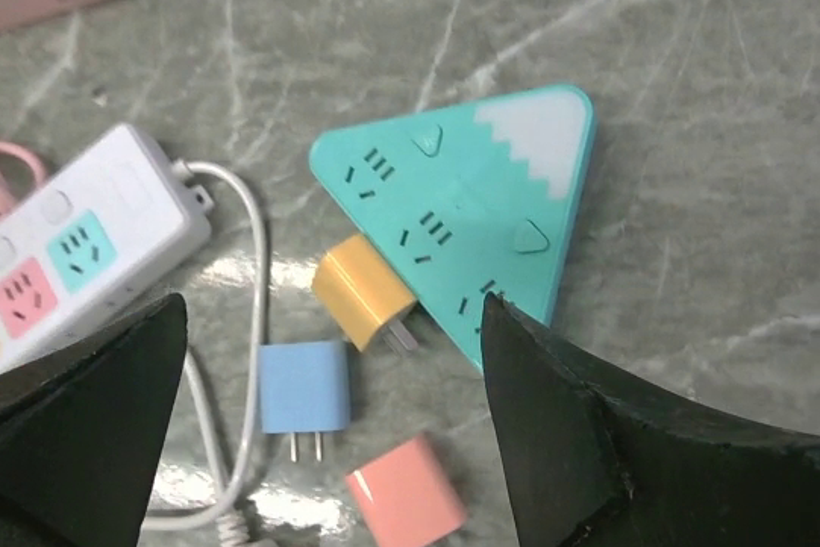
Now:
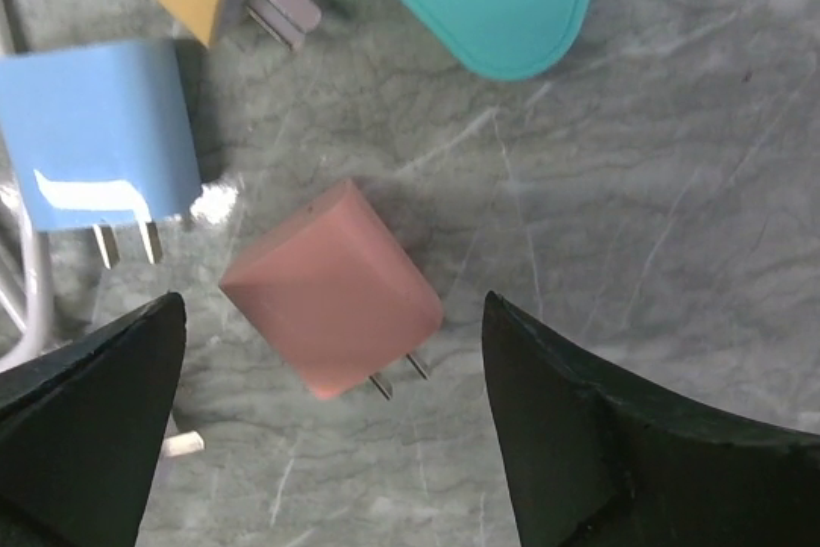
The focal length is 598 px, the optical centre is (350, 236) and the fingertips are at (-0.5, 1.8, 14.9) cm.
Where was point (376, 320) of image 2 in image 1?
[428, 510]
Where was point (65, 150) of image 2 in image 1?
[285, 391]
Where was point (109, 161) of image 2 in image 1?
[306, 399]
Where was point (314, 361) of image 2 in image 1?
[387, 533]
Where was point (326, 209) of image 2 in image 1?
[408, 441]
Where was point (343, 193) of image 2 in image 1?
[418, 434]
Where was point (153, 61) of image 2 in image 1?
[336, 353]
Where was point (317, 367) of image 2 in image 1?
[388, 538]
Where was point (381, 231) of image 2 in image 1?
[435, 460]
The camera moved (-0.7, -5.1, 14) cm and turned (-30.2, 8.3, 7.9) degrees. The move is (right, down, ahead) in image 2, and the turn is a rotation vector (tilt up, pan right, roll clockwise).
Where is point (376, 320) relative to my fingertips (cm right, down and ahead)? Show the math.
Match in image 1: (428, 510)
Lens distortion: small
Corrected for the turn = (428, 510) rotated by (30.2, -8.3, -7.9) degrees = (349, 171)
Disparity in y = 171 - 320 = -149 px
Pixels from centre = 171 - 236 = -65 px
Depth = (focal length * move down - pixels from centre * move ahead) / disparity = (598 * (-5.1) - (-65) * 14) / (-149) = (-3049.8 - (-910)) / (-149) = -2139.8 / (-149) = 14.4 cm
Right of the camera = (x - centre x) * depth / focal length = (376 - 350) * 14.4 / 598 = 0.6 cm
Down from the camera = (y - centre y) * depth / focal length = (320 - 236) * 14.4 / 598 = 2.0 cm
Offset = (right, down, depth) - fingertips = (0.6, 2.0, 14.4) - (-0.5, 1.8, 14.9) = (1.1, 0.2, -0.5) cm
Between the fingers? yes
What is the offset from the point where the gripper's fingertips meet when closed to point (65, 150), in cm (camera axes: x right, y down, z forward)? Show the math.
Match in image 1: (285, 391)
Lens distortion: small
Corrected for the turn = (285, 391) rotated by (30.2, -8.3, -7.9) degrees = (194, 83)
Disparity in x = 194 - 65 = 129 px
Pixels from centre = 194 - 350 = -156 px
Depth = (focal length * move right - pixels from centre * move ahead) / disparity = (598 * (-0.7) - (-156) * 14) / 129 = (-418.6 - (-2184)) / 129 = 1765.4 / 129 = 13.7 cm
Right of the camera = (x - centre x) * depth / focal length = (65 - 350) * 13.7 / 598 = -6.5 cm
Down from the camera = (y - centre y) * depth / focal length = (150 - 236) * 13.7 / 598 = -2.0 cm
Offset = (right, down, depth) - fingertips = (-6.5, -2.0, 13.7) - (-0.5, 1.8, 14.9) = (-6.0, -3.8, -1.2) cm
Between the fingers? no
